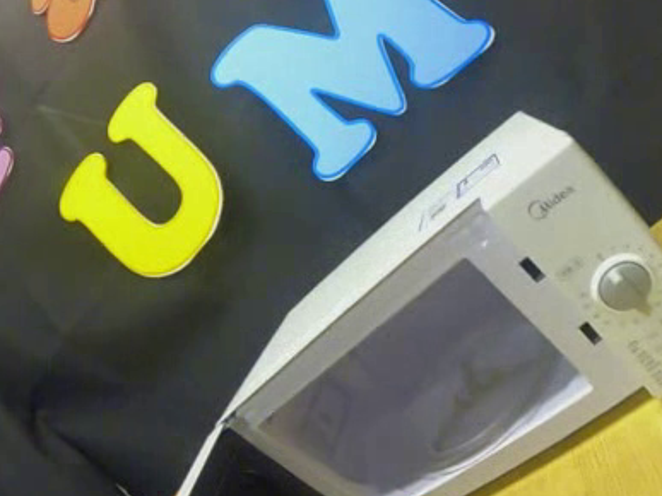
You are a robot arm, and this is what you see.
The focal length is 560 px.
Q: Is the microwave near (532, 295) farther from the camera than the point at (317, 471), or is it the other way around? Tell me briefly.
A: The point at (317, 471), by depth.
Q: From this vantage point, how far off is the point at (159, 361), in cm? Tell me briefly.
A: 99.2 centimetres.
Q: Taking the point at (536, 310) as the closer one, how much farther is the point at (394, 134), in cm? Tell me briefly.
A: By about 42.1 centimetres.
